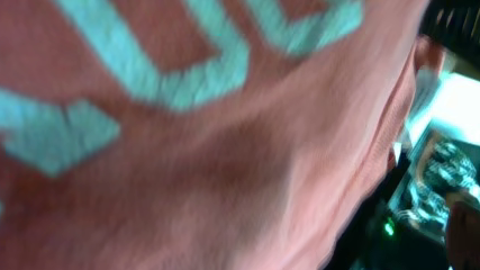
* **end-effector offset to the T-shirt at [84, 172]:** Left by 0.039 metres / up by 0.028 metres / back by 0.015 metres.
